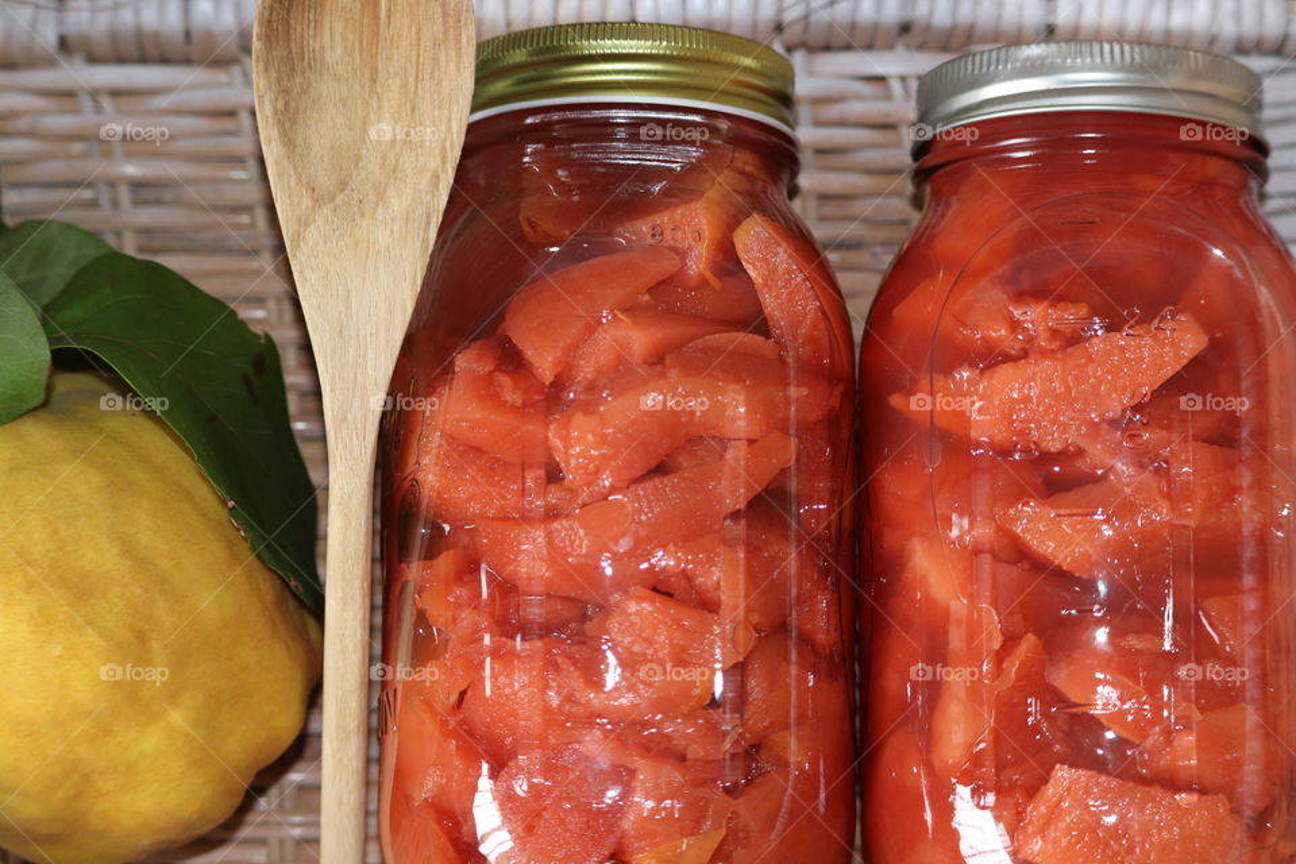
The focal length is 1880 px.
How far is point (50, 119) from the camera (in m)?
0.543
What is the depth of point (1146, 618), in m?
0.446
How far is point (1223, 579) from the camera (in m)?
0.452
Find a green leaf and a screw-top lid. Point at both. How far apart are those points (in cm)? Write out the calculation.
Green leaf: at (201, 396), depth: about 50.2 cm
Screw-top lid: at (1088, 85), depth: about 46.3 cm
Offset in the image plane: about 24.0 cm
Depth offset = 50.2 - 46.3 = 3.9 cm
Distance = sqrt(offset in the image plane^2 + depth offset^2) = sqrt(24.0^2 + 3.9^2) = 24.3 cm
